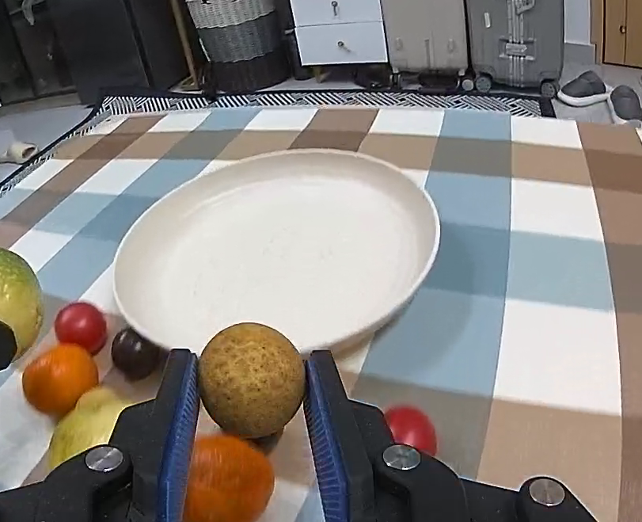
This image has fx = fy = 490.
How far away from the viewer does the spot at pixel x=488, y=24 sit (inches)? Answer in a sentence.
The camera sees the spot at pixel x=488, y=24 at a depth of 56.5 inches.
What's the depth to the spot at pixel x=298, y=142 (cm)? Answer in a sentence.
The z-distance from the camera to the spot at pixel x=298, y=142 is 43.4 centimetres.
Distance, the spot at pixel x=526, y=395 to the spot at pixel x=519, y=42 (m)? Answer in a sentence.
Measured point to point, the spot at pixel x=526, y=395 and the spot at pixel x=519, y=42 are 1.558 metres apart.
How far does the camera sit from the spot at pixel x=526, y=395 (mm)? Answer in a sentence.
Looking through the camera, the spot at pixel x=526, y=395 is about 205 millimetres away.
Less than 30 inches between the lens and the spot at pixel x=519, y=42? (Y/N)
N
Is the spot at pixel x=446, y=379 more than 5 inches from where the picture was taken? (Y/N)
Y
